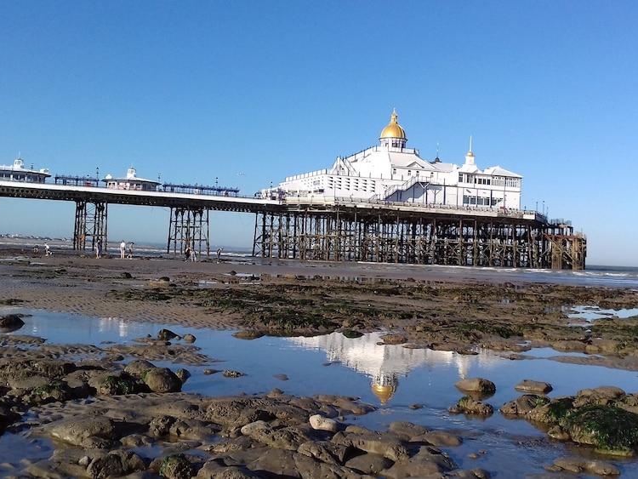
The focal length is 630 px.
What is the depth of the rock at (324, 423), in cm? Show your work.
Edges: (308, 419), (339, 429)
Actual span ≈ 38.4 cm
Span in pixels = √((339 − 308)² + (429 − 419)²) = 33 px
Depth = focal length × actual span ÷ span in pixels = 630 × 38.4 ÷ 33 = 733.1 cm
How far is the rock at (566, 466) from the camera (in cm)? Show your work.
Edges: (553, 462), (583, 467)
Actual span ≈ 33.6 cm
Span in pixels = √((583 − 553)² + (467 − 462)²) = 30 px
Depth = focal length × actual span ÷ span in pixels = 630 × 33.6 ÷ 30 = 705.6 cm
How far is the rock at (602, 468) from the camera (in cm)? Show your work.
Edges: (585, 465), (620, 472)
Actual span ≈ 37.7 cm
Span in pixels = √((620 − 585)² + (472 − 465)²) = 36 px
Depth = focal length × actual span ÷ span in pixels = 630 × 37.7 ÷ 36 = 659.8 cm
